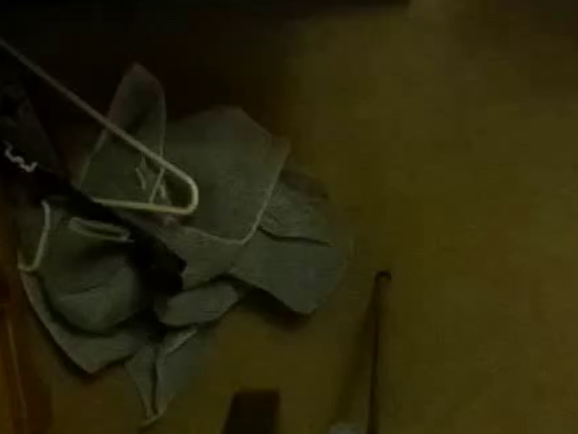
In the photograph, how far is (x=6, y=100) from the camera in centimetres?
114.2

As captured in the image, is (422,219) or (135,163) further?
(422,219)

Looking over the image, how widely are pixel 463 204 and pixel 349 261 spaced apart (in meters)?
0.179

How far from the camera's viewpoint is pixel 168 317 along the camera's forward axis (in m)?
1.168

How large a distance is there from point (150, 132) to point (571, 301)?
579 mm

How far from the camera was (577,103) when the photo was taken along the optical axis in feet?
4.096

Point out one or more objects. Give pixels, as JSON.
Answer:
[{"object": "hanger", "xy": [188, 187]}]

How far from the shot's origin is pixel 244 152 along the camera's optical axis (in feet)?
3.747

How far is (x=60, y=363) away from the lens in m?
1.269

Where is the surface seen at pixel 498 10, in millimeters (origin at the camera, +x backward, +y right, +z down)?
(-1246, 265, -260)

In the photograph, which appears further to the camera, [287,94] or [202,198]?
[287,94]

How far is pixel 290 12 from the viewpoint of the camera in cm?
124.9

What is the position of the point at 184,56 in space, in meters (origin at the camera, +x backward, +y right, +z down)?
(-1.253, -0.127, -0.197)

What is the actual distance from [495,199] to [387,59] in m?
0.226

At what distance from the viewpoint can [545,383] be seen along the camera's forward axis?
1268 millimetres

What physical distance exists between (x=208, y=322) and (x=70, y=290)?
17.3cm

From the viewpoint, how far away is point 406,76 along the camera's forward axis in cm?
125.4
